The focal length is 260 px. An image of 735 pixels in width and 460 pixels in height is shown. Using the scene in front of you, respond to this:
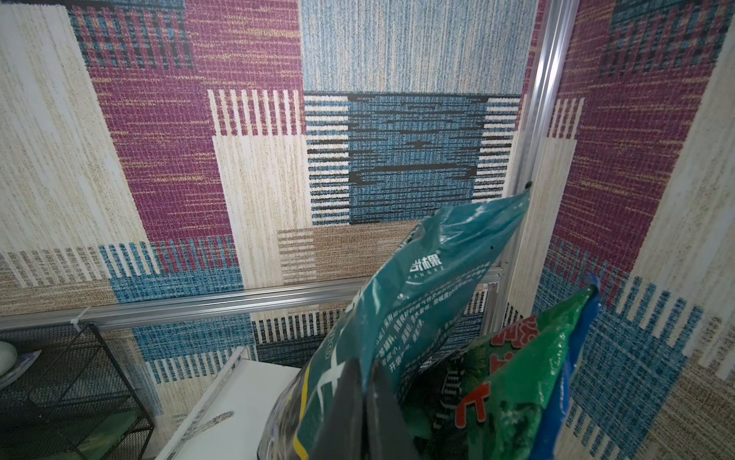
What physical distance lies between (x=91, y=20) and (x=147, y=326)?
0.469 m

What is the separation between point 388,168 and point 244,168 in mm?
247

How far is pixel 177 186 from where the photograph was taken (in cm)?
41.5

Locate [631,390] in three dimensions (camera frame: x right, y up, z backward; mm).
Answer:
(390, -221, -374)

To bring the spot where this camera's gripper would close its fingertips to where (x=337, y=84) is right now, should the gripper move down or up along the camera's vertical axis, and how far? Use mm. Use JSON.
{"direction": "up", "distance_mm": 260}

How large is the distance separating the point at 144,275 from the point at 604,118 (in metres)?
0.790

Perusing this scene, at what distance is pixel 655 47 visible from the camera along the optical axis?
1.043 feet

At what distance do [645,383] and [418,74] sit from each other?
0.534 metres

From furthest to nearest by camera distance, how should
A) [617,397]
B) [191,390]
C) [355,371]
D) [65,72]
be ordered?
[191,390], [617,397], [65,72], [355,371]

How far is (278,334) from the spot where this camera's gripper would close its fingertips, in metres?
0.546

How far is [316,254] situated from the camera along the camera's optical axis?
51.4cm

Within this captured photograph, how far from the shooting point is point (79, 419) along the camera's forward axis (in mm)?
478

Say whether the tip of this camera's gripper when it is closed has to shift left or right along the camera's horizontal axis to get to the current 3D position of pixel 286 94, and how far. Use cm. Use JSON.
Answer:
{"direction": "left", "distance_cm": 11.9}

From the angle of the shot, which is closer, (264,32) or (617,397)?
(264,32)

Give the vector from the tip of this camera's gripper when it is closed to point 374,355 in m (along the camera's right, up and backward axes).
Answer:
(0.003, 0.009, 0.005)

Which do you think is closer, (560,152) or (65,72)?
(65,72)

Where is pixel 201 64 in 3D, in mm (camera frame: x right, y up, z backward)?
(-227, 213, -361)

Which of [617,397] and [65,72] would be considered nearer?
[65,72]

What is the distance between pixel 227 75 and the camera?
371mm

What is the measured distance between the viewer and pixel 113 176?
39.1 cm

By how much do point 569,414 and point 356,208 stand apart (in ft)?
1.760

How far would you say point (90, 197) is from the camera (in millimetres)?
397

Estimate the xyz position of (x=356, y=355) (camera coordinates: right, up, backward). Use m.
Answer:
(-0.002, -0.041, -0.089)

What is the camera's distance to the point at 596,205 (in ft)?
1.314

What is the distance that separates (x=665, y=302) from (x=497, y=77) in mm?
388

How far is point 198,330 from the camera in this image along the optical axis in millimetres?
533

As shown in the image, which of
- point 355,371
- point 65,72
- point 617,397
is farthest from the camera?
point 617,397
